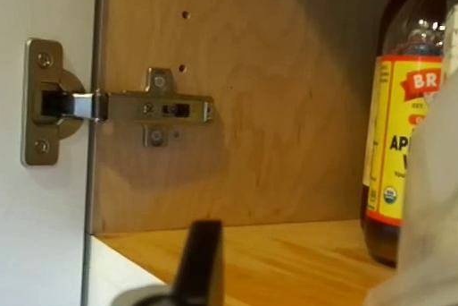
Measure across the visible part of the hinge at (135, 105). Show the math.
True span: about 11.1 cm
Opposite edges: (24, 102), (211, 108)
Span in the image = sqrt((211 - 24)^2 + (108 - 102)^2) = 187 px
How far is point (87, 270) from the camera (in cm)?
37.9
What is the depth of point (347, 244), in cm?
41.1
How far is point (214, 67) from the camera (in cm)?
41.1
